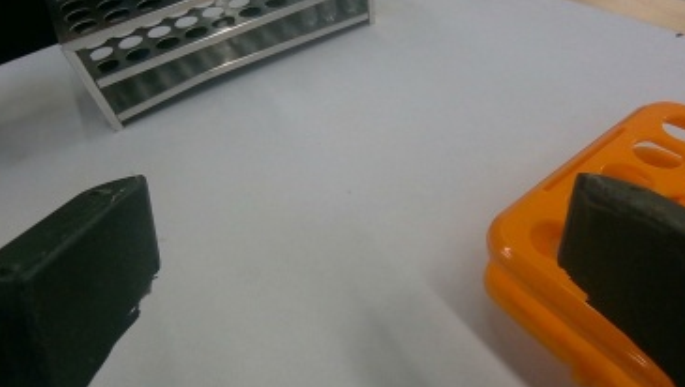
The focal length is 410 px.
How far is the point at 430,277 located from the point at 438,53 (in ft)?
0.674

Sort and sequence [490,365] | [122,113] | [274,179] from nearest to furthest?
[490,365] → [274,179] → [122,113]

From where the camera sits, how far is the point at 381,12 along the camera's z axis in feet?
1.278

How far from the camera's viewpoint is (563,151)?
0.247 metres

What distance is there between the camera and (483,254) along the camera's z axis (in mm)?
206

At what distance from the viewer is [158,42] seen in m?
0.303

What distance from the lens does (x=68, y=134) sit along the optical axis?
12.29 inches

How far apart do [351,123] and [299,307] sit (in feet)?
0.457

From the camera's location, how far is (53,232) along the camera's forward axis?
0.207ft

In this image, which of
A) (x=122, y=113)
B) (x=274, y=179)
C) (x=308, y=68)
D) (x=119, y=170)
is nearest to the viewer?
(x=274, y=179)

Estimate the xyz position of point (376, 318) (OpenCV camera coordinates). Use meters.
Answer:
(0.015, 0.057, 0.189)

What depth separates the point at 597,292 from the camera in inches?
3.17

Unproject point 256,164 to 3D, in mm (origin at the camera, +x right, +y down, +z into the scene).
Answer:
(-57, -19, 266)

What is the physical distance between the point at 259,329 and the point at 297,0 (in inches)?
10.21

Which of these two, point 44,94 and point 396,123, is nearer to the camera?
point 396,123

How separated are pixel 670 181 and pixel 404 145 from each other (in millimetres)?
137

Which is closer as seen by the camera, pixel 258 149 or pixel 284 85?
pixel 258 149

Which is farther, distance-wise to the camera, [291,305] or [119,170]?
[119,170]

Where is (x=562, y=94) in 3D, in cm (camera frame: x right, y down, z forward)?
(14.9, -6.7, 28.1)

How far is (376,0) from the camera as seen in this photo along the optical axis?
40.6cm

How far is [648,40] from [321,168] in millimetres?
268

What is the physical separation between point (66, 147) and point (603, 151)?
34.4cm

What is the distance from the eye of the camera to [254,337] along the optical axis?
0.188 meters
